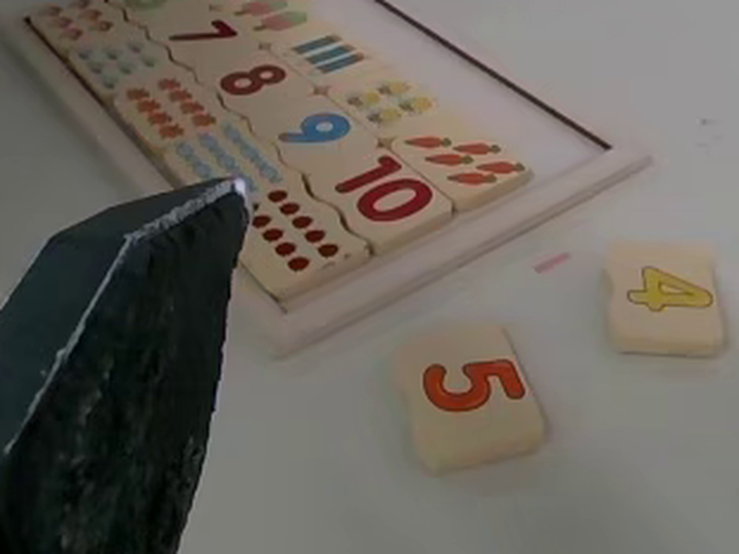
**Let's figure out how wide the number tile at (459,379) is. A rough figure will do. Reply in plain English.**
Probably around 1 inch.

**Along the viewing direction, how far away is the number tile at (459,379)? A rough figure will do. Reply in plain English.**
About 8 inches.

